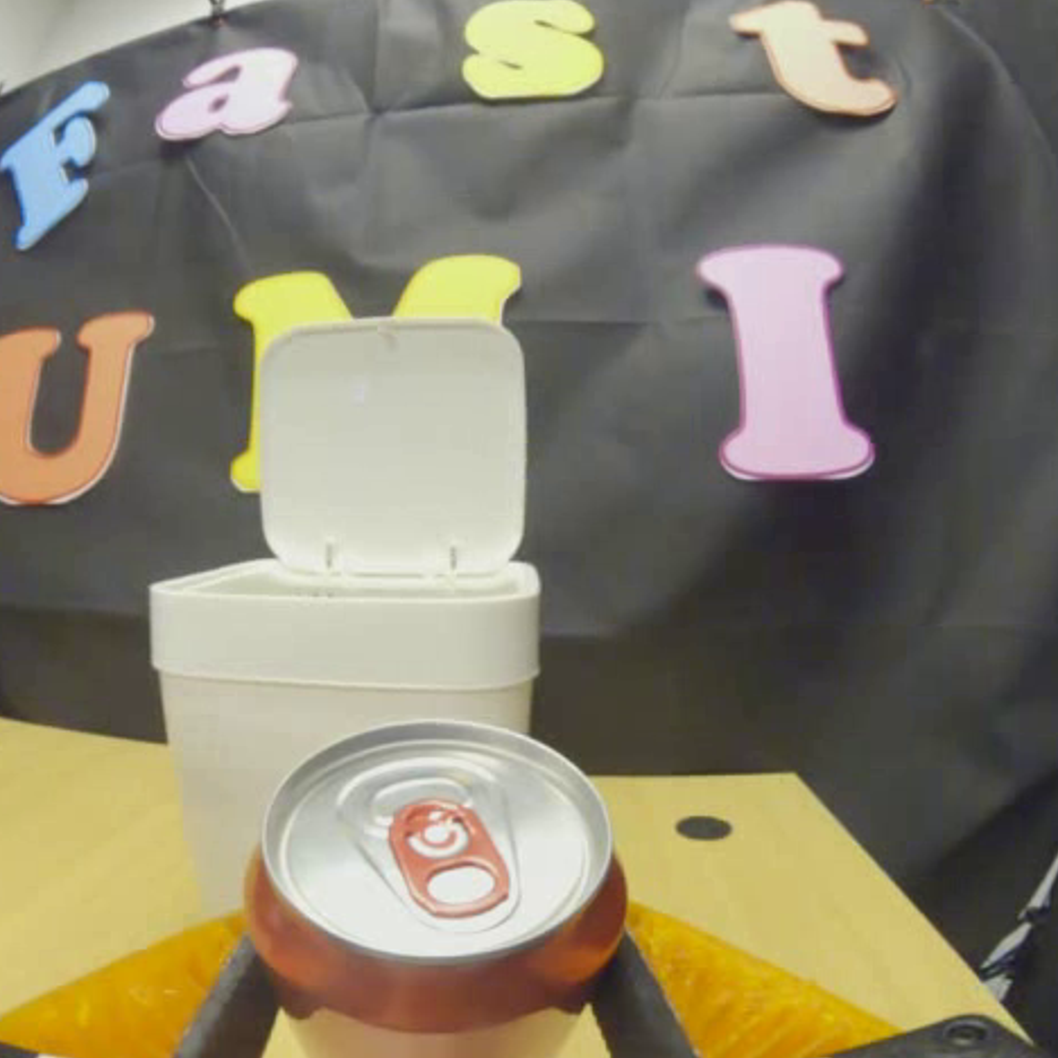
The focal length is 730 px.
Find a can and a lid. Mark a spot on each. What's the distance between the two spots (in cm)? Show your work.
Can: at (430, 878), depth ≈ 10.1 cm
Lid: at (392, 419), depth ≈ 48.2 cm
Gap in the image plane ≈ 18.5 cm
Depth gap = 48.2 - 10.1 = 38.1 cm
Straight-line distance = sqrt(gap in the image plane^2 + depth gap^2) = sqrt(18.5^2 + 38.1^2) = 42.4 cm
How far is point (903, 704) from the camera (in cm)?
67.5
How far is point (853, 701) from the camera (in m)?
0.69
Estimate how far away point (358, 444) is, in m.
0.49
